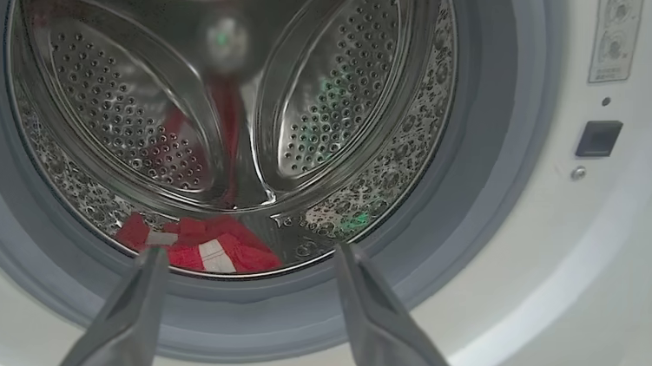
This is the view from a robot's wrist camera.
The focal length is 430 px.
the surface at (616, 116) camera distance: 24 centimeters
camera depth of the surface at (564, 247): 28 centimeters
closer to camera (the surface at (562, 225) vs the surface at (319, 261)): the surface at (562, 225)
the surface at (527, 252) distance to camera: 28 centimeters
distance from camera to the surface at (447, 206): 26 centimeters
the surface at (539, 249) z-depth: 28 centimeters
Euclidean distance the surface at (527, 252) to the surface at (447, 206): 6 centimeters
